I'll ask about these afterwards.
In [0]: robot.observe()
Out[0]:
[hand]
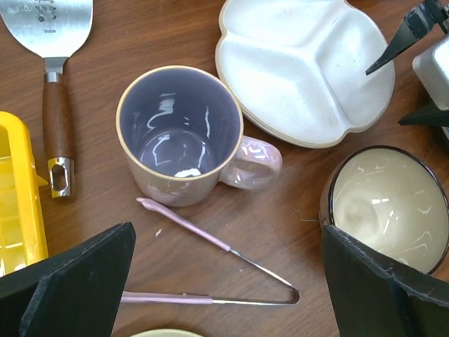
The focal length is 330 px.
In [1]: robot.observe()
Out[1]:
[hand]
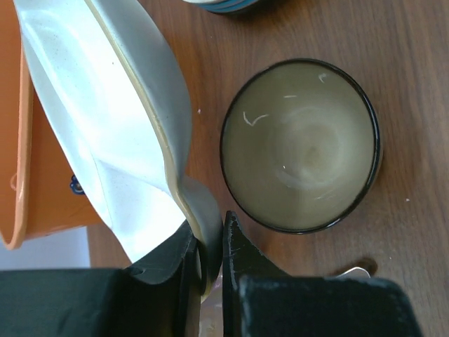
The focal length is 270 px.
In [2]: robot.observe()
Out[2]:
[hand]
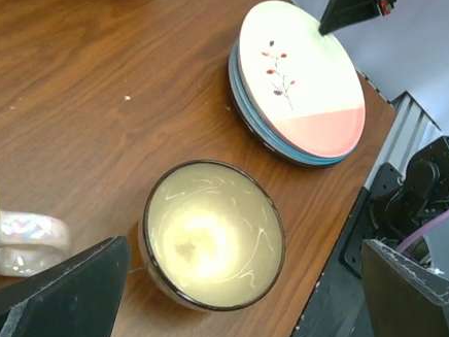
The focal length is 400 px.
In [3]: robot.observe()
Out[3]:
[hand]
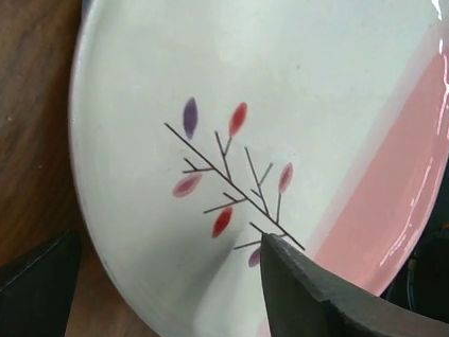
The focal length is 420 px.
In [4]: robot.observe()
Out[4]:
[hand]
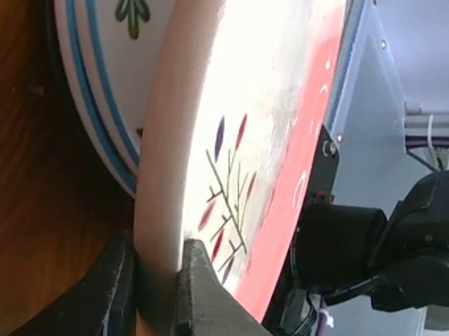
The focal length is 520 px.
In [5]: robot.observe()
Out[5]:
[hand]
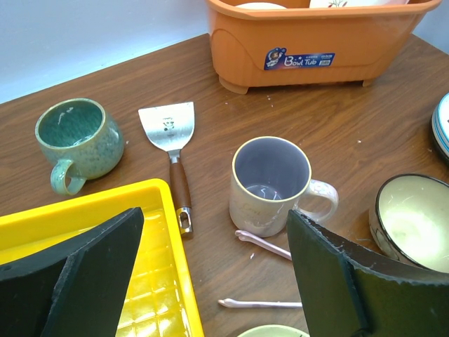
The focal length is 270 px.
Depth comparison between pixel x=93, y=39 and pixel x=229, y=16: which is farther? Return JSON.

{"answer": "pixel x=93, y=39"}

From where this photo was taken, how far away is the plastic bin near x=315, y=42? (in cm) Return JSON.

{"answer_cm": 42.6}

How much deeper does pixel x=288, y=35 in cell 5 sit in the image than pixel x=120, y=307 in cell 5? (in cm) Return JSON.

{"answer_cm": 29.4}

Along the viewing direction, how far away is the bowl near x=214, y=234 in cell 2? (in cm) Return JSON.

{"answer_cm": 38.9}

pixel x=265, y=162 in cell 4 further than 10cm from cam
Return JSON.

{"answer": true}

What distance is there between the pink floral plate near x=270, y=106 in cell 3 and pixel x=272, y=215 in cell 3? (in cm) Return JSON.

{"answer_cm": 4.6}

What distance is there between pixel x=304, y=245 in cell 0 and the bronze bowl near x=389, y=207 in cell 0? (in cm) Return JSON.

{"answer_cm": 10.3}

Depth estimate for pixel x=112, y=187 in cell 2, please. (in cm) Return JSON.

{"answer_cm": 37.9}

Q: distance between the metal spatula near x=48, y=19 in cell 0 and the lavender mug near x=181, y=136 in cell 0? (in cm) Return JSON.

{"answer_cm": 17.9}

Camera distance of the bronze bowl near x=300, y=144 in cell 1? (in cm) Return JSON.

{"answer_cm": 25.6}

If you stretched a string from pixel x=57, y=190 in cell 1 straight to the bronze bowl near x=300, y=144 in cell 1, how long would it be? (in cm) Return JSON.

{"answer_cm": 32.5}

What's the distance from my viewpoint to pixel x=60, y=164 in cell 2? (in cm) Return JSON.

{"answer_cm": 36.6}

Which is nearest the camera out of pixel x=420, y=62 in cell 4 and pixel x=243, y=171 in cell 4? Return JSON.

{"answer": "pixel x=243, y=171 in cell 4"}

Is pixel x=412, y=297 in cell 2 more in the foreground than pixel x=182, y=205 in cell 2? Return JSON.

{"answer": true}

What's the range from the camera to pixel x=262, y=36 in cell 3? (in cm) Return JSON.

{"answer_cm": 16.4}

